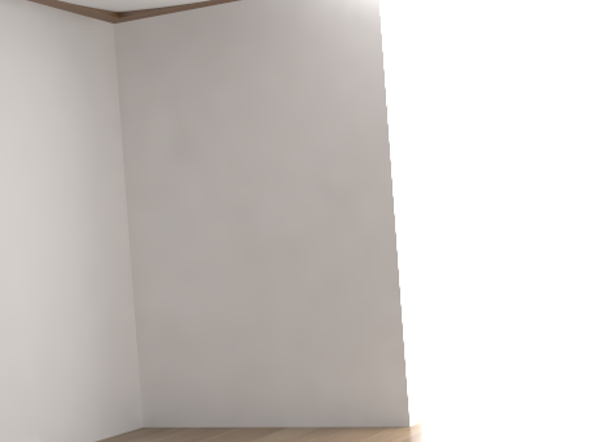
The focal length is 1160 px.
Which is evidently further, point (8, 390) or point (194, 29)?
point (194, 29)

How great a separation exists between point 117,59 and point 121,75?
10 centimetres

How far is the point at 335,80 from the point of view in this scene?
641cm

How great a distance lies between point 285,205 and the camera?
21.4 feet

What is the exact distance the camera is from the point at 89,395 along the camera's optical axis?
21.2 ft

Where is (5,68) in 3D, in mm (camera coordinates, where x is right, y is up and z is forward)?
(-1508, 793, 6054)

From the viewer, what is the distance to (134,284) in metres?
6.96

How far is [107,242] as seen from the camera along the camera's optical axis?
6.77m

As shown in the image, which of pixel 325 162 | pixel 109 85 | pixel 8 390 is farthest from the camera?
pixel 109 85

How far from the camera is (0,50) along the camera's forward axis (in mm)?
6028

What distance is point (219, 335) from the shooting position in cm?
671

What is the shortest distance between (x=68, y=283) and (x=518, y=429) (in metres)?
2.54

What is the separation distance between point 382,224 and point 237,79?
1212mm

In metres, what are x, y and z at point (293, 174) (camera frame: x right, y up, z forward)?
(-0.01, 0.26, 6.51)

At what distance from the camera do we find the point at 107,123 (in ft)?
22.5

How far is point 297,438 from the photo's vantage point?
6.08 m

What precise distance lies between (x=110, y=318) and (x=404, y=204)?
1.83 meters

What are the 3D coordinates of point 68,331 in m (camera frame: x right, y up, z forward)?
(-1.25, -0.61, 6.35)

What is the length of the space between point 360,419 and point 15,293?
6.49 feet

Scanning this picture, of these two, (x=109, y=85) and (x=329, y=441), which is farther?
(x=109, y=85)

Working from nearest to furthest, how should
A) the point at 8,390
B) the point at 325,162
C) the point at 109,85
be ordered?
the point at 8,390, the point at 325,162, the point at 109,85

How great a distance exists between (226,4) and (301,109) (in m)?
0.77

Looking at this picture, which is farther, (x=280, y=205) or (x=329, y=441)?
(x=280, y=205)
